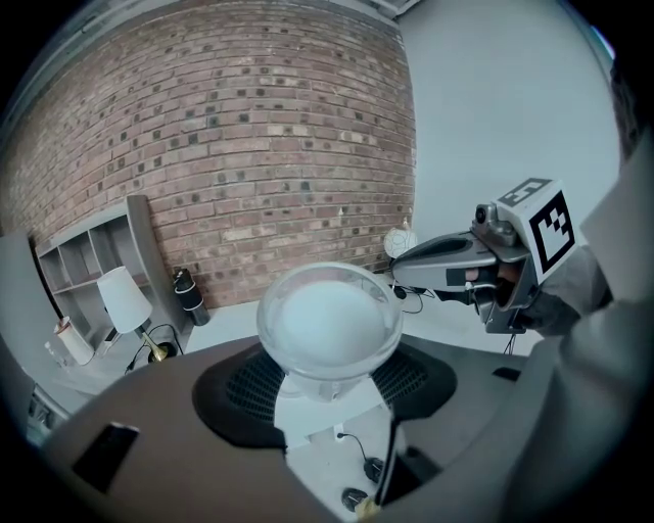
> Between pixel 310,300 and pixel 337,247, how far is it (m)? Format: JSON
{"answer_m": 0.729}
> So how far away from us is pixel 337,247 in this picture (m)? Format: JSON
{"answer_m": 0.789}
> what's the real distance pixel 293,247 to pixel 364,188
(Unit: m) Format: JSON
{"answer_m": 0.457}
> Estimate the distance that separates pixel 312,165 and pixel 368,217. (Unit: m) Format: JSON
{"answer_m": 0.387}
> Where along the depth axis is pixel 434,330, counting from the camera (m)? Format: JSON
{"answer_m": 0.516}
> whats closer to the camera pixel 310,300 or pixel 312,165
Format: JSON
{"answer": "pixel 310,300"}
